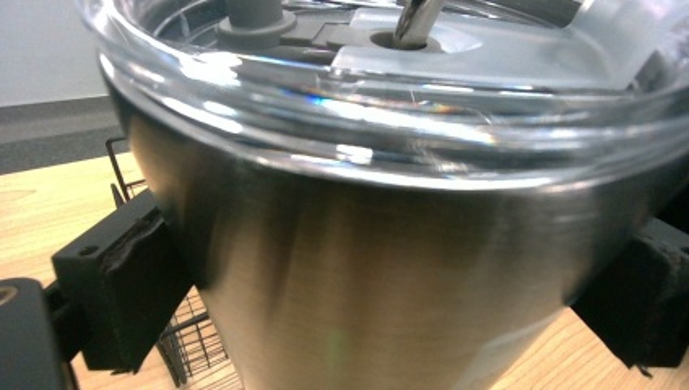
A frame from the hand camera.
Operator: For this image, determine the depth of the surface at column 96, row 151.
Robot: 128.5cm
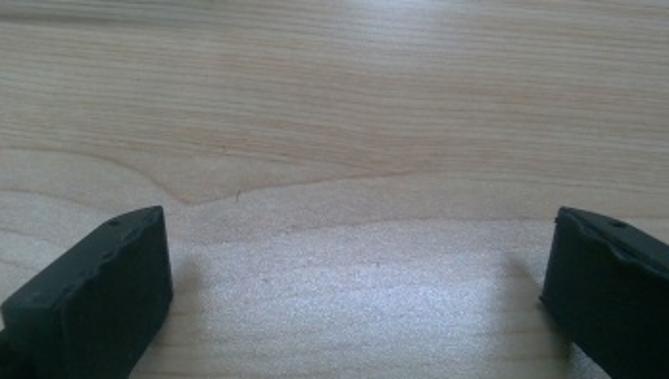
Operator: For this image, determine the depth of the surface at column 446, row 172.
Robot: 11.3cm
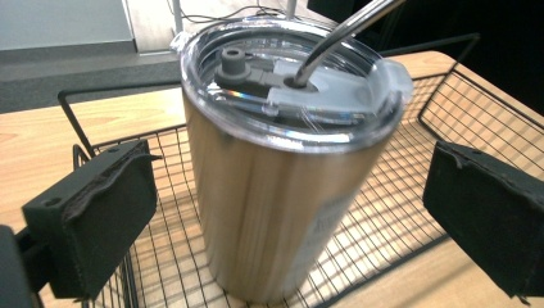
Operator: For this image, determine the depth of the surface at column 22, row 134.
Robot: 28.0cm
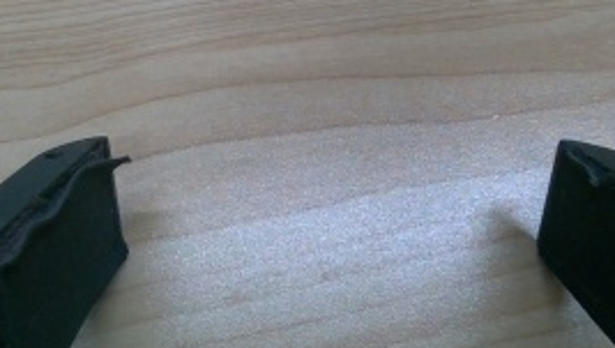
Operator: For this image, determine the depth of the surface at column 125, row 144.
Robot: 10.8cm
